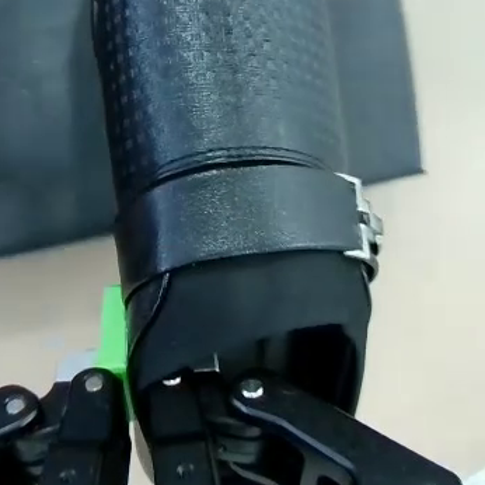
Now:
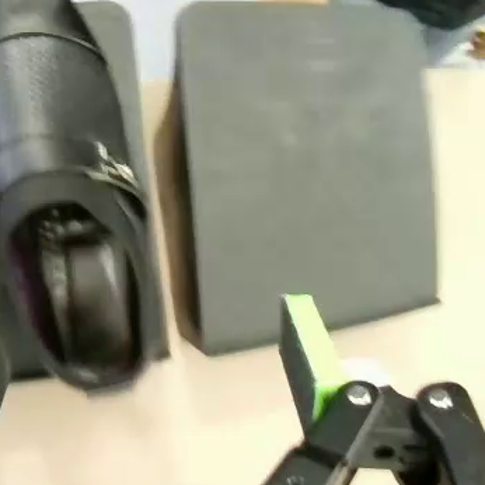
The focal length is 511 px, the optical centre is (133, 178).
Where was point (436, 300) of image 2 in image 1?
[420, 171]
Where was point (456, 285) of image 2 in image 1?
[441, 161]
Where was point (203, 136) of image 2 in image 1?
hidden
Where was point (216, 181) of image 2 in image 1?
hidden
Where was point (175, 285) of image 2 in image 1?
hidden
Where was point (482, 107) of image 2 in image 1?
out of view
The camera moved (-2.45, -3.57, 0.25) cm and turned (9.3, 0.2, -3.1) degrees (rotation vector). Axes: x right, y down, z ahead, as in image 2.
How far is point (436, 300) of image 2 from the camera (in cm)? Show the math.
In image 1: (420, 171)
Lens distortion: too large to triangulate
Estimated depth ≈ 36.4 cm
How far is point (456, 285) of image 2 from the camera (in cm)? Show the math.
In image 1: (441, 161)
Lens distortion: too large to triangulate
Estimated depth ≈ 43.6 cm
